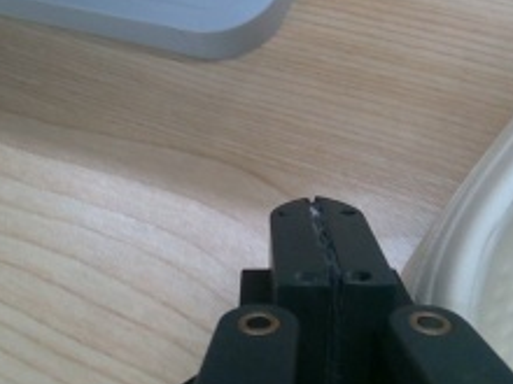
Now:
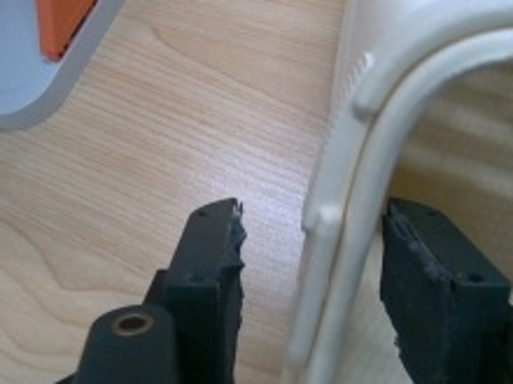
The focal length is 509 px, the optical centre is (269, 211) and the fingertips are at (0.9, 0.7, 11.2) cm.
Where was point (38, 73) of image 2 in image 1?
out of view
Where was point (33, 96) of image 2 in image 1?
[257, 9]
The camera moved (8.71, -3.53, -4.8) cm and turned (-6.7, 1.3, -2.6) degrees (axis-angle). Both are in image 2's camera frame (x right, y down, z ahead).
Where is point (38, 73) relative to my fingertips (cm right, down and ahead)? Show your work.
In image 1: out of view, so can't triangulate
Estimated depth ≈ 19.9 cm
Right of the camera = (x − centre x) × depth / focal length = (38 − 269) × 19.9 / 509 = -9.0 cm
Down from the camera = (y − centre y) × depth / focal length = (73 − 211) × 19.9 / 509 = -5.4 cm
From the fingertips = (right, down, depth) − fingertips = (-9.0, -5.4, 19.9) − (0.9, 0.7, 11.2) = (-9.9, -6.1, 8.7) cm
Between the fingers? no
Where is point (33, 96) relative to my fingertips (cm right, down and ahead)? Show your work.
In image 1: (257, 9)
Lens distortion: small
Without the rotation = (257, 9) rotated by (6.7, -1.3, 2.6) degrees = (256, -64)
Parallax in x = 256 − 33 = 223 px
Pixels from centre = 256 − 269 = -13 px
Depth = (focal length × move right − pixels from centre × move ahead) / parallax = (509 × 8.71 − (-13) × (-4.8)) / 223 = (4433.39 − 62.4) / 223 = 4370.99 / 223 = 19.6 cm
Right of the camera = (x − centre x) × depth / focal length = (33 − 269) × 19.6 / 509 = -9.1 cm
Down from the camera = (y − centre y) × depth / focal length = (96 − 211) × 19.6 / 509 = -4.4 cm
From the fingertips = (right, down, depth) − fingertips = (-9.1, -4.4, 19.6) − (0.9, 0.7, 11.2) = (-10.0, -5.1, 8.4) cm
Between the fingers? no
